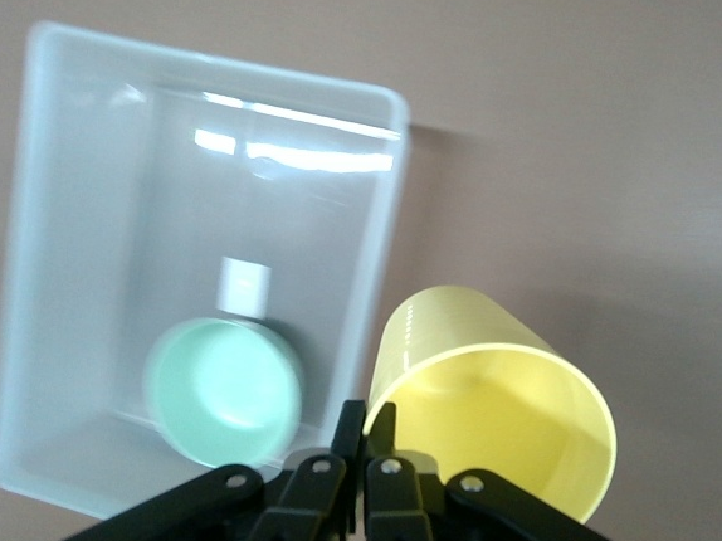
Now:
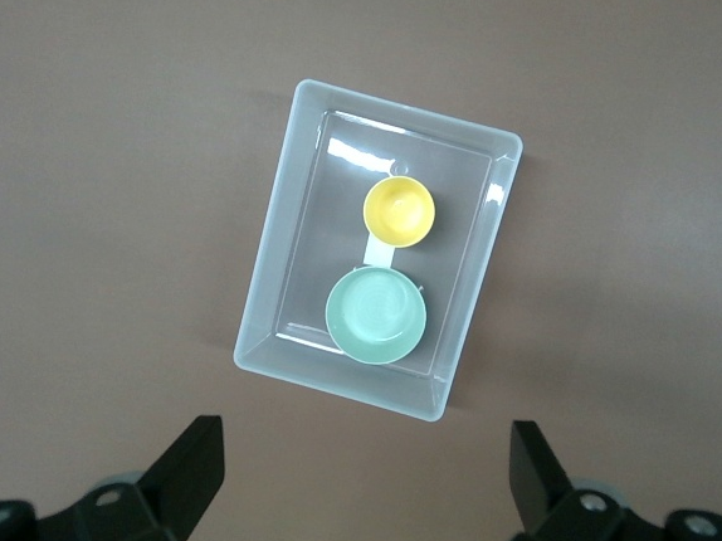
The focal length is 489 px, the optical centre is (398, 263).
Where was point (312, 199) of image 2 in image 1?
[143, 216]
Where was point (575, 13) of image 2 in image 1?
out of view
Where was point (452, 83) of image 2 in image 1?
[330, 26]
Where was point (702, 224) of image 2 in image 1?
out of view
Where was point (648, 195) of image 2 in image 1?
[661, 187]
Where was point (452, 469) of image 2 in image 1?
out of view
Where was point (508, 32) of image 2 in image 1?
out of view
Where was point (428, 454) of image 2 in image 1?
out of view
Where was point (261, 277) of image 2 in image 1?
[27, 343]
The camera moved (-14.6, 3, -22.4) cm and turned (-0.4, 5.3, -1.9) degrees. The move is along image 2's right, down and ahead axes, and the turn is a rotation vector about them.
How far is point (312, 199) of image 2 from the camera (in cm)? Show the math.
Match in image 1: (143, 216)
Lens distortion: small
With the camera's turn undone = (143, 216) rotated by (0.4, -5.3, 1.9) degrees = (84, 200)
Parallax in x = 84 - 312 = -228 px
Pixels from centre = 84 - 398 = -314 px
Depth = (focal length · move right - pixels from centre · move ahead) / parallax = (489 · (-14.6) - (-314) · (-22.4)) / (-228) = (-7139.4 - 7033.6) / (-228) = -14173 / (-228) = 62.2 cm
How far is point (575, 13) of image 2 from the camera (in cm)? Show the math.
Match in image 1: out of view, so can't triangulate
Depth ≈ 57.5 cm
